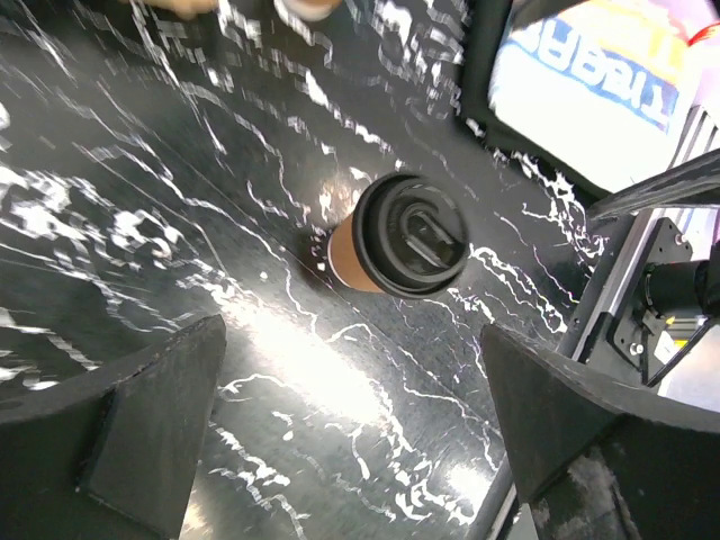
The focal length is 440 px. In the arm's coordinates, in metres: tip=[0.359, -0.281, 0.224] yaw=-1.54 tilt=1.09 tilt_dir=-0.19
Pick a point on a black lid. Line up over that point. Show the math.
Black lid: pixel (411, 227)
Where the gripper would land: (248, 342)
Offset right in the picture ~ 0.081 m
Offset up in the picture ~ 0.074 m
Picture right, in the arm's axes = (cos(yaw), sin(yaw)) = (cos(-1.54), sin(-1.54)) = (0.031, -1.000)
Picture up, in the arm's axes = (-sin(yaw), cos(yaw)) = (1.000, 0.031)
Move = offset right * picture right + offset up * picture up = 0.081 * (0.031, -1.000) + 0.074 * (1.000, 0.031) = (0.077, -0.079) m
New position = tip + move = (0.359, -0.281) + (0.077, -0.079) = (0.436, -0.360) m
Length of the move = sqrt(0.077**2 + (-0.079)**2) = 0.110 m
Already lined up (within 0.02 m)? 0.110 >= 0.02, so no
